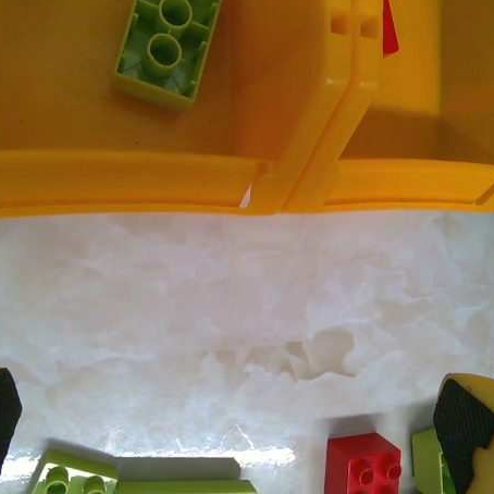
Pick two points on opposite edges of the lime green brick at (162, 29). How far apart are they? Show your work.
True span ≈ 3.2 cm
Edge pixels: (127, 20), (210, 43)
Span in pixels = √((210 − 127)² + (43 − 20)²) = 86 px
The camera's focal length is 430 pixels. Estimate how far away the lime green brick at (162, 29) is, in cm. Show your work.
Depth = focal length × true span ÷ span in pixels = 430 × 3.2 ÷ 86 = 16.0 cm
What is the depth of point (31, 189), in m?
0.14
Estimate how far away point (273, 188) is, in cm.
16.1
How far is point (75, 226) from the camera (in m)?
0.18
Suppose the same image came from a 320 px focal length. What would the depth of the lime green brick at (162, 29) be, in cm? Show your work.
Depth = focal length × true span ÷ span in pixels = 320 × 3.2 ÷ 86 = 11.9 cm
